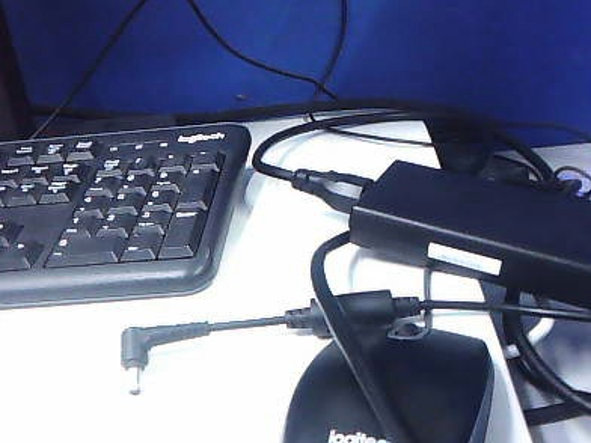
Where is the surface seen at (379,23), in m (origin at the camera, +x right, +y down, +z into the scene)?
(0.066, -0.156, 0.542)

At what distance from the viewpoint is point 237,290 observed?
33.4 cm

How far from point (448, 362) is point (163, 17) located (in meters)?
0.41

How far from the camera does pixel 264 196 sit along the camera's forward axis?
1.381 feet

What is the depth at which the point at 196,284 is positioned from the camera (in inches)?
13.08

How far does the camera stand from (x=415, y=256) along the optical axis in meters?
0.32

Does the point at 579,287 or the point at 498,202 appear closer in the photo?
the point at 579,287

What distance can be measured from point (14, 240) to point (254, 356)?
15.5 cm

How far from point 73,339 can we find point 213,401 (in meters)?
0.09

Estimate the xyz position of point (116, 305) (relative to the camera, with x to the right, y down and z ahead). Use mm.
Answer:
(-86, 41, 336)

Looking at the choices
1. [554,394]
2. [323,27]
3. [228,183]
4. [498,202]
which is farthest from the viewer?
[323,27]

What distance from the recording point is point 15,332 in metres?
0.33

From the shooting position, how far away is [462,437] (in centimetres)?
19.2

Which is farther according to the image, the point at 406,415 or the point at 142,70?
the point at 142,70

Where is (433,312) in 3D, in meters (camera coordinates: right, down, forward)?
(0.060, 0.040, 0.295)

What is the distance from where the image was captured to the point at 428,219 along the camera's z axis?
316mm

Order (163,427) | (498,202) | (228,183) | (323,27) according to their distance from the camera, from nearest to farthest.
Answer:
1. (163,427)
2. (498,202)
3. (228,183)
4. (323,27)

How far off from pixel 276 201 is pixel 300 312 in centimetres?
13.4

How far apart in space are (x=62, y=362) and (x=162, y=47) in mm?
324

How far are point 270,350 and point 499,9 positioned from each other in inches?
14.48

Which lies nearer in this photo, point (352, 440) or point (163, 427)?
point (352, 440)

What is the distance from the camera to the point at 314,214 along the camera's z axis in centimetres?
39.4

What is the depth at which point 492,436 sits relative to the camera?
0.23m
